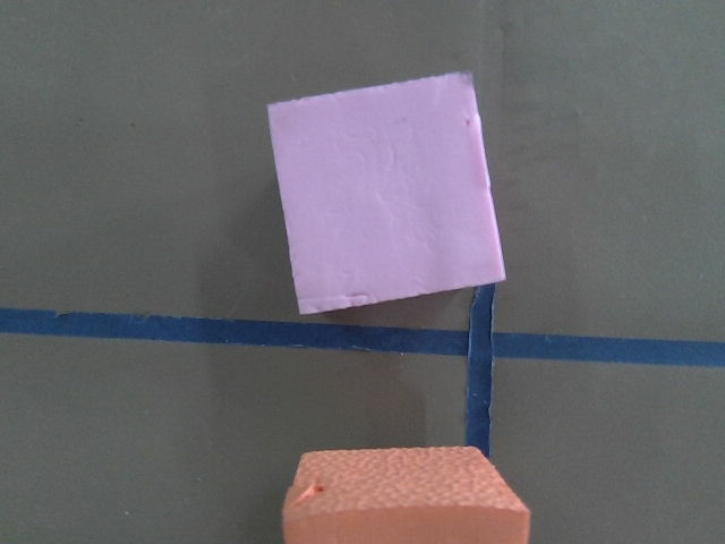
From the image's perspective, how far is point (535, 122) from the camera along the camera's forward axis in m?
0.213

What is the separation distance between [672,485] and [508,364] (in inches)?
3.13

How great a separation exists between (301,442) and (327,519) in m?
0.082

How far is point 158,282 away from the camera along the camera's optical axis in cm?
20.9

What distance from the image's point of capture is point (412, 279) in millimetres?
150

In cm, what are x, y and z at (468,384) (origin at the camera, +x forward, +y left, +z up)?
(20.7, -4.2, -4.3)

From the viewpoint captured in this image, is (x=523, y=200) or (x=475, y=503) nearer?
(x=475, y=503)

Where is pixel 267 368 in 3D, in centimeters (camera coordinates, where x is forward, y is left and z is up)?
(20.7, 3.7, -3.7)

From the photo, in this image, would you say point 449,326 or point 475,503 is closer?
point 475,503

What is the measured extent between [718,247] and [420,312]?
123 millimetres

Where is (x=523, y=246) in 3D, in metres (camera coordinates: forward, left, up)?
(0.210, -0.065, 0.011)

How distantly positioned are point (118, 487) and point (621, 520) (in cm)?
19.6

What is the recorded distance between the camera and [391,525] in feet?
0.410

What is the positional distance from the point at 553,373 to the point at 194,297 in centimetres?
14.5

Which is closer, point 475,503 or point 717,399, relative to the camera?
point 475,503

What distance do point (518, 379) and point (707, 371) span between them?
0.075 m

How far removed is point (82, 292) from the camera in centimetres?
20.9

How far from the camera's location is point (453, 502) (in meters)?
0.127

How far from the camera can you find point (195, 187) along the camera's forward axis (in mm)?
211

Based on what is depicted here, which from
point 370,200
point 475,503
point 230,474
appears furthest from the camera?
point 230,474

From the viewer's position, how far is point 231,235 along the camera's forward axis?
0.689 ft

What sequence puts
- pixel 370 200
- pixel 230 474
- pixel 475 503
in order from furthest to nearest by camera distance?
1. pixel 230 474
2. pixel 370 200
3. pixel 475 503

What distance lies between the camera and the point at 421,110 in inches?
6.02
